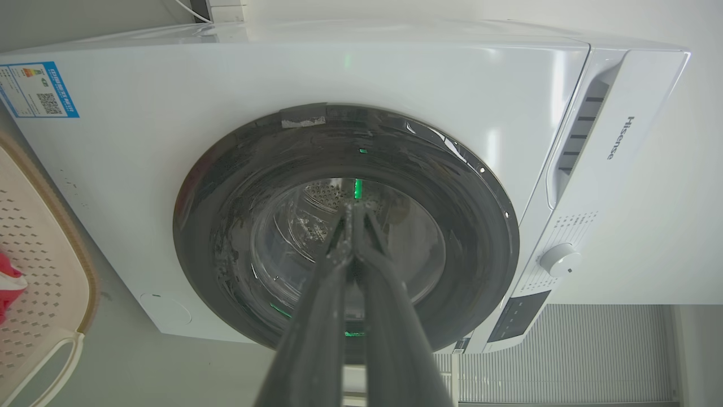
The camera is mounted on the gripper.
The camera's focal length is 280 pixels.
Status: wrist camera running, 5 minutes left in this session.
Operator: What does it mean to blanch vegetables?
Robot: Boil briefly, then cool in ice water
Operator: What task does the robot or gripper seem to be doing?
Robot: Probably loading or unloading laundry
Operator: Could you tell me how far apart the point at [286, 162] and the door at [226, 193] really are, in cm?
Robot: 9.3
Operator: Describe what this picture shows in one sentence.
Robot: A gripper points at the closed round door of a white Hisense washing machine, seen sideways, with a light-coloured laundry basket partly visible at the left.
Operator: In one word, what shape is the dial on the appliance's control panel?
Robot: Round
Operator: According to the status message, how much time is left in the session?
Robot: There are 5 minutes left in the session.
